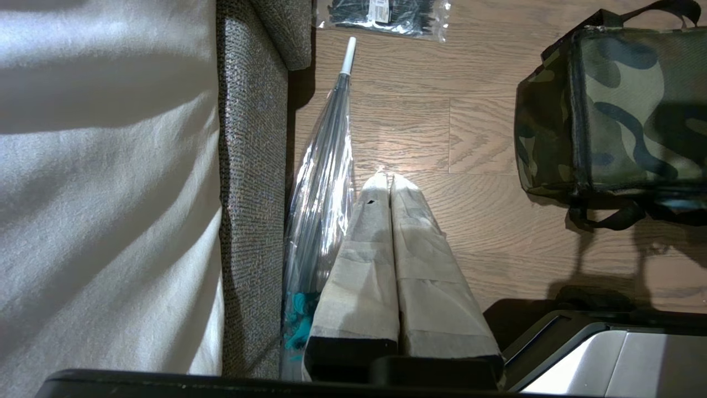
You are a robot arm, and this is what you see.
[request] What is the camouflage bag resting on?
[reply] The wooden floor
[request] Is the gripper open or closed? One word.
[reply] Closed
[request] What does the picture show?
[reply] A gripper with two pale, cloth-like covered fingers points over a wooden floor, with a clear plastic umbrella beside a grey upholstered piece of furniture on the left and a camouflage bag on the right.
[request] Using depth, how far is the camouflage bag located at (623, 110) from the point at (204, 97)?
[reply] Around 48.5 cm.
